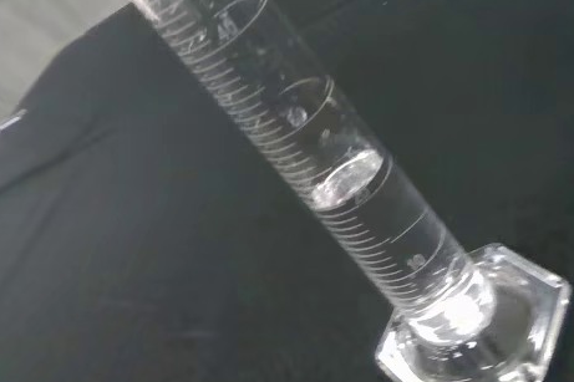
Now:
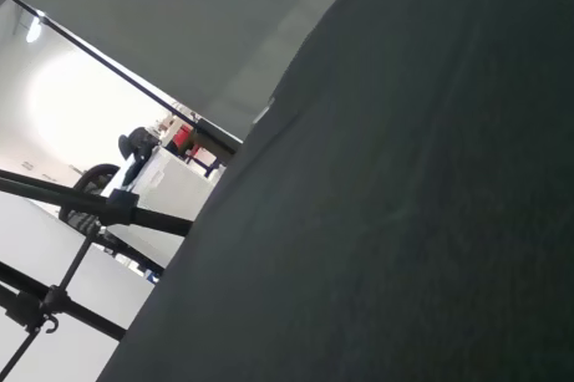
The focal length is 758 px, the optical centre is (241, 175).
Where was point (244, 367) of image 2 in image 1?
out of view
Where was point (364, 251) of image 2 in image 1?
[165, 357]
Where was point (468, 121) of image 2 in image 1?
[259, 265]
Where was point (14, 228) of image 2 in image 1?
out of view
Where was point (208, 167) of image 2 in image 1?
out of view
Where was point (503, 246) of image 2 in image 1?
out of view
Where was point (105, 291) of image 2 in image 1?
out of view
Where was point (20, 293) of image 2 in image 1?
out of view
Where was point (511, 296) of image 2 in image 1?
out of view
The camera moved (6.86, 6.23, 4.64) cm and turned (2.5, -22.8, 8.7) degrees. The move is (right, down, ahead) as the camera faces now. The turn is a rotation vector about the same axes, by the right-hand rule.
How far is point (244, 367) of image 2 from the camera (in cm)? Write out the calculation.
Same point in image 1: out of view, so can't triangulate
Depth by eye ≈ 31.4 cm
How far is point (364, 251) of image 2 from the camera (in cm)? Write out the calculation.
Same point in image 1: (165, 357)
Lens distortion: small
With the camera's turn undone = (165, 357) rotated by (-2.5, 22.8, -8.7) degrees = (507, 388)
Disparity in x = 507 − 364 = 143 px
Pixels from centre = 507 − 241 = 266 px
Depth = (focal length × move right − pixels from centre × move ahead) ÷ disparity = (758 × 6.86 − 266 × 4.64) ÷ 143 = (5199.88 − 1234.24) ÷ 143 = 3965.64 ÷ 143 = 27.7 cm
